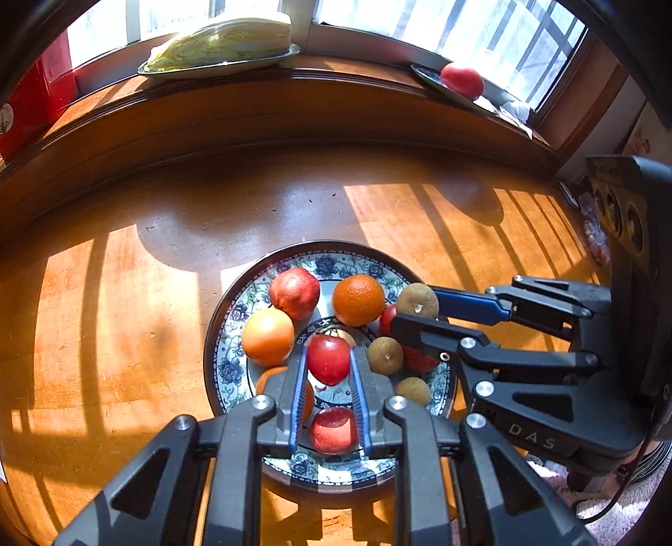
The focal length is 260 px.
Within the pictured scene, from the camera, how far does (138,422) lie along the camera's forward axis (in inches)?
4.98

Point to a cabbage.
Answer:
(222,42)

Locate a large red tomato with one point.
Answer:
(462, 80)

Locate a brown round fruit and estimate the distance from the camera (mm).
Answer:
(416,299), 136 mm

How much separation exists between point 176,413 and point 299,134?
30.5 centimetres

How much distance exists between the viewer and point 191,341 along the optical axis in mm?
161

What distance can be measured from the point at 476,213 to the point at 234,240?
0.299m

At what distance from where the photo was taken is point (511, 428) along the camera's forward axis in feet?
0.197

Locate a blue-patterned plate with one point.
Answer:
(235, 313)

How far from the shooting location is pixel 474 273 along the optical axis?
242 millimetres

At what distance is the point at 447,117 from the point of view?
0.290m

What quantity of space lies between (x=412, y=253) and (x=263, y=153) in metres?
0.195

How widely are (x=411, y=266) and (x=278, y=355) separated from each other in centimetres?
14.7

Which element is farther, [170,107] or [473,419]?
[170,107]

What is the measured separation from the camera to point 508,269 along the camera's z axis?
261 millimetres

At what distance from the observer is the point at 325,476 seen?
128mm

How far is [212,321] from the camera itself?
0.150 metres

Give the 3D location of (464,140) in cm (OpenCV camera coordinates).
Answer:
(23.9, -25.0, 34.3)

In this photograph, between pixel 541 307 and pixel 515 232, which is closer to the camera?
pixel 541 307

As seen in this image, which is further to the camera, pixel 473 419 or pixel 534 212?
pixel 534 212

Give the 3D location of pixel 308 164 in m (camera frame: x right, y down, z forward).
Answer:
(-0.018, -0.136, 0.263)

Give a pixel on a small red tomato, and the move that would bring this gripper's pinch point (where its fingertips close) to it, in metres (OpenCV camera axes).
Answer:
(329, 358), offset (0.002, -0.003, -0.019)
